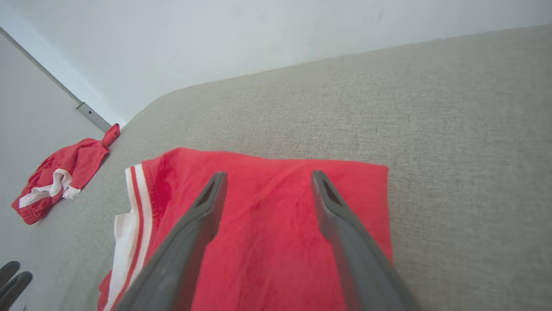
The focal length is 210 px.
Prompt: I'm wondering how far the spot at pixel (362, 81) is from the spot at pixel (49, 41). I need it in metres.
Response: roughly 1.148 m

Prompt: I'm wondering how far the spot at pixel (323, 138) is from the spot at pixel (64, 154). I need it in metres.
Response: roughly 0.509 m

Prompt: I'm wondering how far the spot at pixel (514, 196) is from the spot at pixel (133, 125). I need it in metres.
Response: roughly 0.571 m

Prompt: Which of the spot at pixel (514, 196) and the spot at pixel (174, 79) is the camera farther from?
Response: Looks like the spot at pixel (174, 79).

